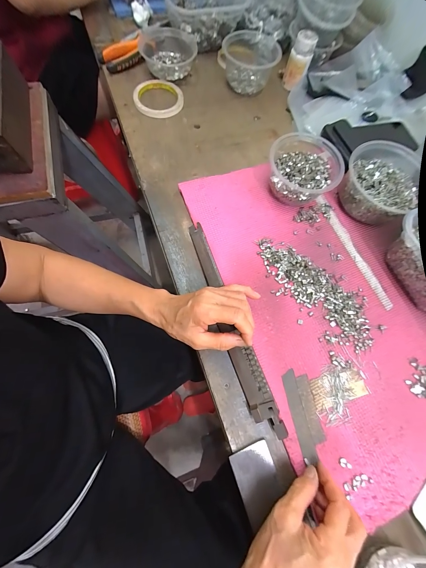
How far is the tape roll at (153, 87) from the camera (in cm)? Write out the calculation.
Opposite edges: (133, 99), (184, 99)
Actual size ≈ 10.4 cm
Apparent size = 184 - 133 = 51 px
Focal length ≈ 230 px
Distance from the camera = focal length × actual size / apparent size = 230 × 10.4 / 51 = 46.9 cm
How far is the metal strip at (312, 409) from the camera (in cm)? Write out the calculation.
Opposite edges: (300, 375), (321, 443)
Actual size ≈ 9.2 cm
Apparent size = √((321 - 300)² + (443 - 375)²) = 71 px
Distance from the camera = focal length × actual size / apparent size = 230 × 9.2 / 71 = 29.8 cm
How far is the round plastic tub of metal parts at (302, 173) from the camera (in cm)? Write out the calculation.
Opposite edges: (270, 169), (345, 169)
Actual size ≈ 12.5 cm
Apparent size = 345 - 270 = 75 px
Distance from the camera = focal length × actual size / apparent size = 230 × 12.5 / 75 = 38.3 cm
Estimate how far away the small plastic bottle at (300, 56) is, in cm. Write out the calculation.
Opposite edges: (311, 30), (287, 90)
Actual size ≈ 13.4 cm
Apparent size = √((311 - 287)² + (90 - 30)²) = 65 px
Distance from the camera = focal length × actual size / apparent size = 230 × 13.4 / 65 = 47.4 cm
